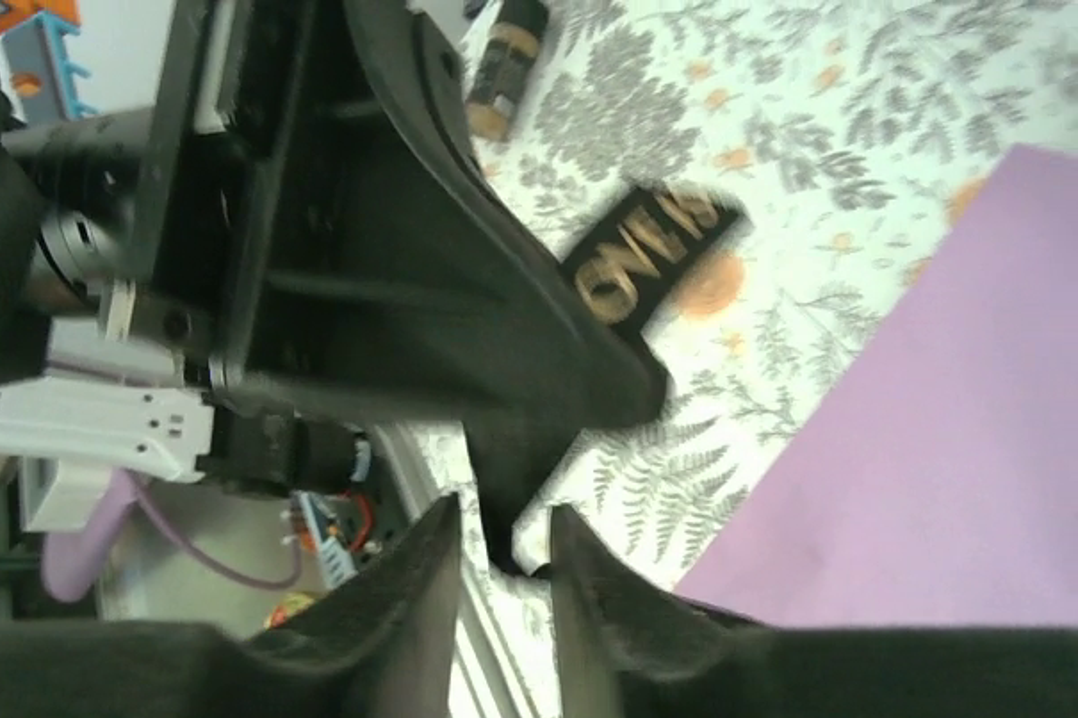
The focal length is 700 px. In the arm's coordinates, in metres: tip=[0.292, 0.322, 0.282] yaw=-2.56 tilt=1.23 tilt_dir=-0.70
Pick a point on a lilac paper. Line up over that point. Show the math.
Lilac paper: pixel (918, 506)
Going straight down, the gripper lands at: (503, 514)
Error right in the picture ≈ 0.040 m
Error up in the picture ≈ 0.023 m
Picture right, in the arm's axes = (cos(yaw), sin(yaw)) = (cos(-2.56), sin(-2.56)) = (-0.836, -0.549)
Picture up, in the arm's axes = (-sin(yaw), cos(yaw)) = (0.549, -0.836)
Move = error right × picture right + error up × picture up = 0.040 × (-0.836, -0.549) + 0.023 × (0.549, -0.836) = (-0.021, -0.041) m
New position = tip + move = (0.292, 0.322) + (-0.021, -0.041) = (0.271, 0.281) m
Length of the move = √((-0.021)² + (-0.041)²) = 0.046 m
Lined up already (within 0.02 m)? 0.046 ≥ 0.02, so no
